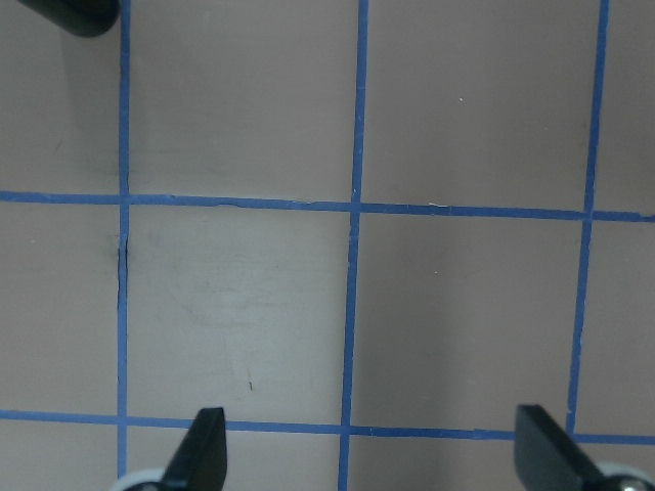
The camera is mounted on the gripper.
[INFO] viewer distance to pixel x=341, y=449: 50.8 cm.
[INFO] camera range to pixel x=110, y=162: 48.8 cm.
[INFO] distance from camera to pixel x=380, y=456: 50.9 cm.
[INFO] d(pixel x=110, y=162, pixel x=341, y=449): 38.8 cm.
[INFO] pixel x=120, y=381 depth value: 50.4 cm.
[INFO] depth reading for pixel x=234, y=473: 51.1 cm.
